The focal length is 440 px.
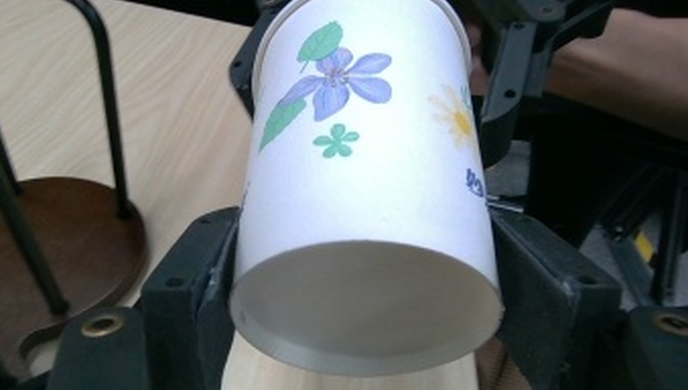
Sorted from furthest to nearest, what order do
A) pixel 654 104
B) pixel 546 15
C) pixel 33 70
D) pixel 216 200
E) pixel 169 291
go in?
pixel 33 70 → pixel 654 104 → pixel 216 200 → pixel 546 15 → pixel 169 291

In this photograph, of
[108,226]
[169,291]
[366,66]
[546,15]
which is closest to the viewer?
[169,291]

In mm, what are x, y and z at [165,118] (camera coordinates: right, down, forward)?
(-139, -59, 338)

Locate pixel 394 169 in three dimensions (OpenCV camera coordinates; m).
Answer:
(0.008, -0.004, 0.070)

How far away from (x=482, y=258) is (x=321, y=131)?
34mm

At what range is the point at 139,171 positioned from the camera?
286 millimetres

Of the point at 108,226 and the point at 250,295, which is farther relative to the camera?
the point at 108,226

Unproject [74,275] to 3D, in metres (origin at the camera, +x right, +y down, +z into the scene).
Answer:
(-0.132, 0.039, 0.206)

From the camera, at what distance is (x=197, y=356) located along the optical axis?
65 mm

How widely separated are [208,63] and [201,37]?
0.063 metres

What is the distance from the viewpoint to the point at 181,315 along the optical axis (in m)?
0.063

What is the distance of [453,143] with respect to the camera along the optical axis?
0.260 feet

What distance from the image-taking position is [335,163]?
0.235 ft

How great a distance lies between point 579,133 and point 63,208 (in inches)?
14.52

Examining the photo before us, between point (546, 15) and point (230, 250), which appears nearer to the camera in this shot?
point (230, 250)

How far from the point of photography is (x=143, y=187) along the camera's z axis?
0.276 meters

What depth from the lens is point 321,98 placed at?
83 millimetres

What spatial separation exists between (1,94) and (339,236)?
37.5cm

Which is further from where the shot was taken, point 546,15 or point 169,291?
point 546,15

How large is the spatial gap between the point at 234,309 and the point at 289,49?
0.058 meters

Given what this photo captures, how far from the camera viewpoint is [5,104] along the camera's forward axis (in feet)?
1.025

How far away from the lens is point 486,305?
0.074 metres

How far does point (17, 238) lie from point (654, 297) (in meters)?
1.598
